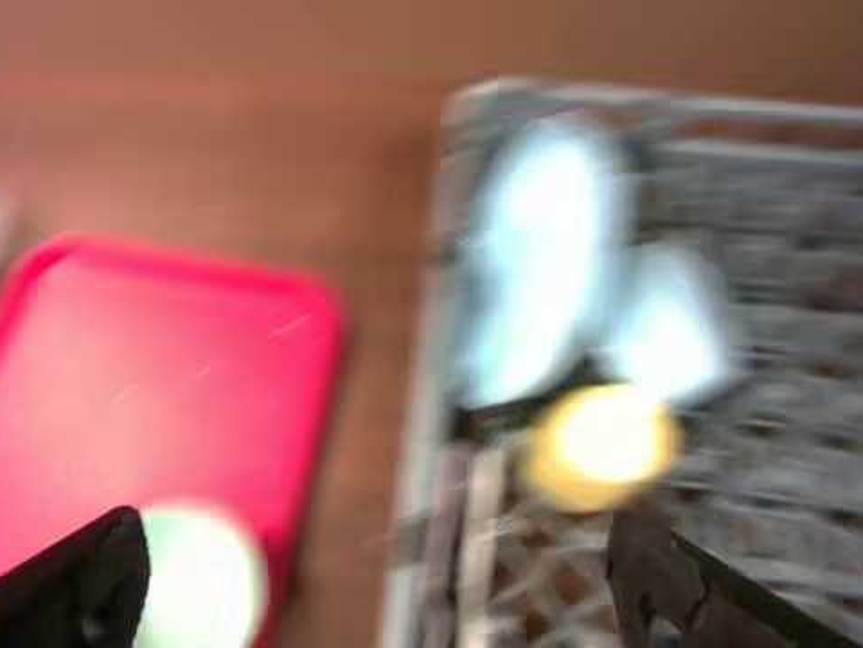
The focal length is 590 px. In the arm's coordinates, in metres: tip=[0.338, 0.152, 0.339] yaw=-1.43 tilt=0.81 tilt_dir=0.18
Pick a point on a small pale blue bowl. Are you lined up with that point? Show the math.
Small pale blue bowl: pixel (669, 324)
Where the gripper would land if lowered straight down: (399, 551)
Offset right in the picture ≈ 0.160 m
Offset up in the picture ≈ 0.123 m
Picture right, in the arm's axes = (cos(yaw), sin(yaw)) = (cos(-1.43), sin(-1.43)) = (0.140, -0.990)
Picture up, in the arm's axes = (-sin(yaw), cos(yaw)) = (0.990, 0.140)
Move = offset right × picture right + offset up × picture up = 0.160 × (0.140, -0.990) + 0.123 × (0.990, 0.140) = (0.144, -0.141) m
Goal = tip + move = (0.338, 0.152) + (0.144, -0.141) = (0.482, 0.011) m
Distance to move = √(0.144² + (-0.141)²) = 0.202 m
Lined up (within 0.02 m)? 0.202 ≥ 0.02, so no
